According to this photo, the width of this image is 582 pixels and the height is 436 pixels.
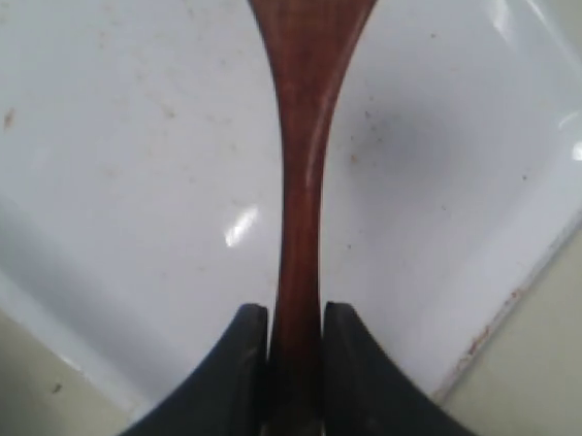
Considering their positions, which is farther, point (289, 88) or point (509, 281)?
point (509, 281)

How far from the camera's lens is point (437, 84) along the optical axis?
0.575 feet

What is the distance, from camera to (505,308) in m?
0.179

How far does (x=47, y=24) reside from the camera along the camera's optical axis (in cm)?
13.5

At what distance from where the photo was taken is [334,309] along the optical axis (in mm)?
112

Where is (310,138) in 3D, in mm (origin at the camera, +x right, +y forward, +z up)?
(4, 96, 15)

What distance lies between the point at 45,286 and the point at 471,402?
148 mm

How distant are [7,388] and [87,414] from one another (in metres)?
0.021

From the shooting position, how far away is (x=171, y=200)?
148 mm

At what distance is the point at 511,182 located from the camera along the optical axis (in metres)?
0.188

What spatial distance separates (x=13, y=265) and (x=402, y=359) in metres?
0.122

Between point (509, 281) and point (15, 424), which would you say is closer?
point (15, 424)

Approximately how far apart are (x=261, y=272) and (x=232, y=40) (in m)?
0.070

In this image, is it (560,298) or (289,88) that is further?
(560,298)

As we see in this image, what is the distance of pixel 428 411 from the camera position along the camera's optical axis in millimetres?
75

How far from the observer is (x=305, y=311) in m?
0.101

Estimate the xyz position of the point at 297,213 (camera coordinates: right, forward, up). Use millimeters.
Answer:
(1, 99, 1)

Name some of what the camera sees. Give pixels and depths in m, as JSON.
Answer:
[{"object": "spoon", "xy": [299, 164], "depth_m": 0.097}, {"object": "white tray", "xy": [126, 164], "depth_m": 0.143}, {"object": "pale bench", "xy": [579, 393], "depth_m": 0.205}]
